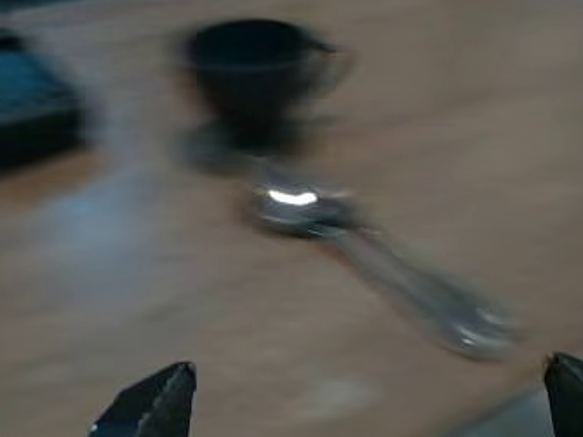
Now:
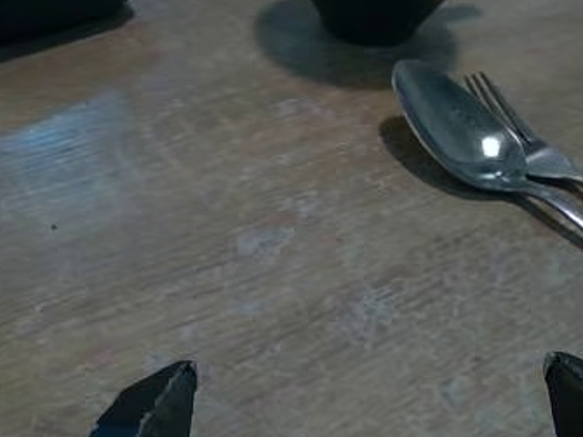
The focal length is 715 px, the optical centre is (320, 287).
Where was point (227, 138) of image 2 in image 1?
[139, 213]
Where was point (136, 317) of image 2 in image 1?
[66, 309]
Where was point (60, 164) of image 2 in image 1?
[37, 233]
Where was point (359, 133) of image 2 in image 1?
[227, 205]
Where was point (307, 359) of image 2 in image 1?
[156, 325]
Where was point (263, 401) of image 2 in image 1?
[127, 345]
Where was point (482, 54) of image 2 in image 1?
[322, 152]
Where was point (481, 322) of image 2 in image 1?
[264, 305]
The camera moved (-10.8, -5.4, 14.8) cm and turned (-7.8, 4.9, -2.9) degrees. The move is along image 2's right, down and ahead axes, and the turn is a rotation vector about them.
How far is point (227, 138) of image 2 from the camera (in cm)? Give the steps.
Same point in image 1: (139, 213)
Lens distortion: small
With the camera's turn undone = (139, 213) rotated by (7.8, -4.9, 2.9) degrees = (74, 98)
Disparity in x = 74 - 227 = -153 px
Pixels from centre = 74 - 320 = -246 px
Depth = (focal length * move right - pixels from centre * move ahead) / disparity = (715 * (-10.8) - (-246) * 14.8) / (-153) = (-7722 - (-3640.8)) / (-153) = -4081.2 / (-153) = 26.7 cm
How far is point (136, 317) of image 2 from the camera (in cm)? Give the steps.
Same point in image 1: (66, 309)
Lens distortion: small
With the camera's turn undone = (66, 309) rotated by (7.8, -4.9, 2.9) degrees = (-5, 195)
Disparity in x = -5 - 136 = -141 px
Pixels from centre = -5 - 320 = -325 px
Depth = (focal length * move right - pixels from centre * move ahead) / disparity = (715 * (-10.8) - (-325) * 14.8) / (-141) = (-7722 - (-4810)) / (-141) = -2912 / (-141) = 20.7 cm
